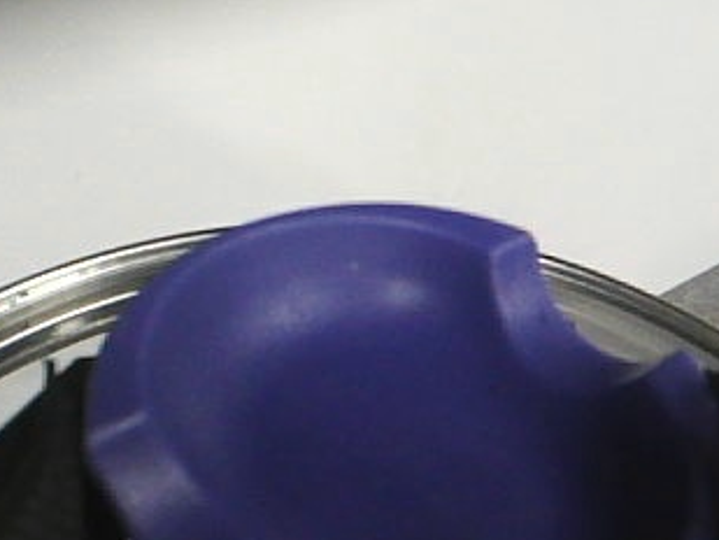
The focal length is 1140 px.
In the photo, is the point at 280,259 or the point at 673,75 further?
the point at 673,75

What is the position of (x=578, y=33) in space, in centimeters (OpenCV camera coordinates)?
(10.2, -10.9, 52.0)

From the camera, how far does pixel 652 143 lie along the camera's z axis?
1.902 ft

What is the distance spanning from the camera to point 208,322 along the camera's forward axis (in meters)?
0.112

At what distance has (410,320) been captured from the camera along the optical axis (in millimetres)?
116

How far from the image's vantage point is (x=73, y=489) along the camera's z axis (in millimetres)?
95

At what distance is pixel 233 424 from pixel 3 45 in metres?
0.307

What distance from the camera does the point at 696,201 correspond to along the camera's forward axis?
0.621 m

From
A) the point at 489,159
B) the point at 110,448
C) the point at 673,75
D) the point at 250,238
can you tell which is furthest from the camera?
the point at 673,75

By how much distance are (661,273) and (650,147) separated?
85 mm

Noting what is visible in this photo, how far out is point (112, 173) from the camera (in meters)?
0.424

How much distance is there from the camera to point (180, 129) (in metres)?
0.431

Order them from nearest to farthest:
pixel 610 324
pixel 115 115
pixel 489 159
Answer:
pixel 610 324
pixel 115 115
pixel 489 159

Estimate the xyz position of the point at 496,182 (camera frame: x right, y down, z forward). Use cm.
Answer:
(6.4, -4.0, 53.2)

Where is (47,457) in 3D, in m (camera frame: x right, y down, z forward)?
(-0.024, 0.014, 0.091)

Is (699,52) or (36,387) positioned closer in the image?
(36,387)

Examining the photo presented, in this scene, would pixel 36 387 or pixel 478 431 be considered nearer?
pixel 478 431

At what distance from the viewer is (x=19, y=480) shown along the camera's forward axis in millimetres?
87

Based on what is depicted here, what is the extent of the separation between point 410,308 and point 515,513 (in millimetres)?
24

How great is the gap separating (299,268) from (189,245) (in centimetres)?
9.1

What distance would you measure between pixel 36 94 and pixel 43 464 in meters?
0.326

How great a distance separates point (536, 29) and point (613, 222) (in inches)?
5.10

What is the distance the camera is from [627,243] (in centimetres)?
60.2
